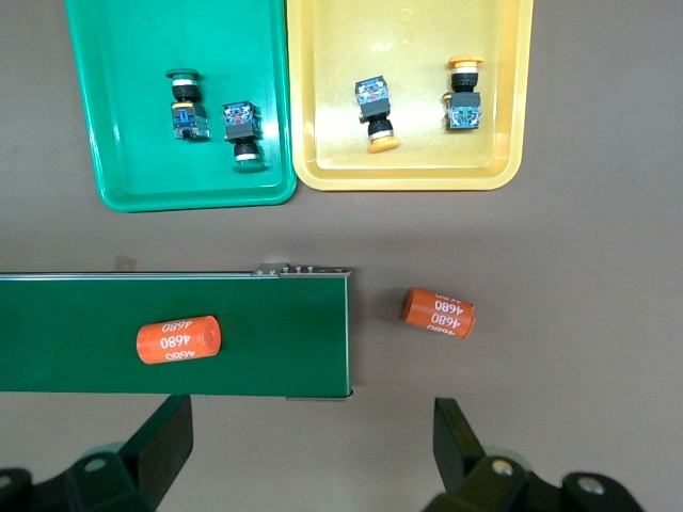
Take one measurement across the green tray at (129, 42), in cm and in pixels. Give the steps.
Real size: about 24.8 cm
Opposite edges: (84, 108), (287, 94)
Size in the image = sqrt((287 - 84)^2 + (108 - 94)^2) = 203 px
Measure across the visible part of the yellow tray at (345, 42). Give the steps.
Real size: about 26.4 cm
Opposite edges: (291, 95), (525, 95)
Size in the image = 525 - 291 = 234 px
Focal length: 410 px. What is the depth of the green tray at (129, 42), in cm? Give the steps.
Depth = focal length * real size / size in the image = 410 * 24.8 / 203 = 50.1 cm
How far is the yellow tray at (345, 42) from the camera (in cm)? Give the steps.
Depth = focal length * real size / size in the image = 410 * 26.4 / 234 = 46.3 cm
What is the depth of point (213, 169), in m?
0.525
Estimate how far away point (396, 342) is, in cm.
55.7
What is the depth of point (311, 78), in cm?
49.1
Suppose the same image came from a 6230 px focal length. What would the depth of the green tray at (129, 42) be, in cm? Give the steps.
Depth = focal length * real size / size in the image = 6230 * 24.8 / 203 = 761.1 cm
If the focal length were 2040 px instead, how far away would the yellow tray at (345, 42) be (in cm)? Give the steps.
Depth = focal length * real size / size in the image = 2040 * 26.4 / 234 = 230.2 cm
